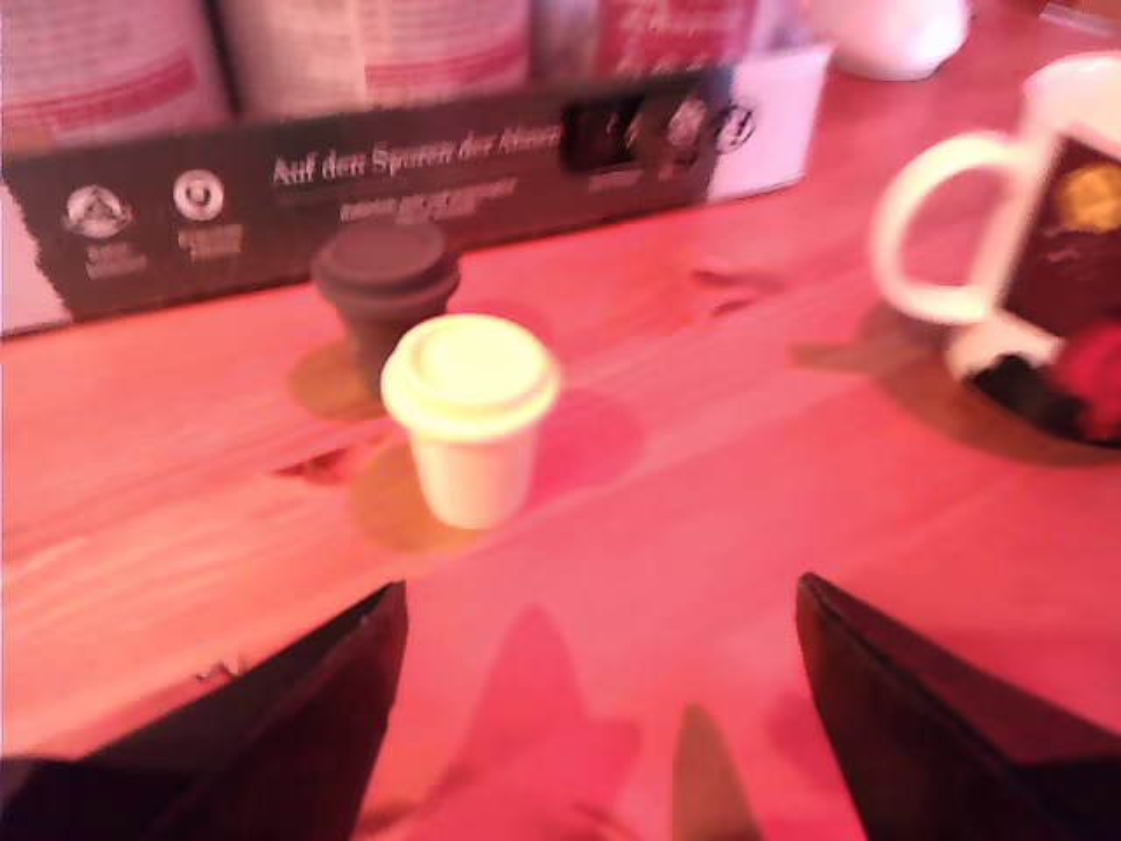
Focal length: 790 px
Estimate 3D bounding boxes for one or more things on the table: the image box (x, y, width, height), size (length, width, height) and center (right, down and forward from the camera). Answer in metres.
1. white ceramic object: [382, 314, 178, 215]; [0.034, 0.031, 0.042]; [-0.019, 0.005, 0.177] m

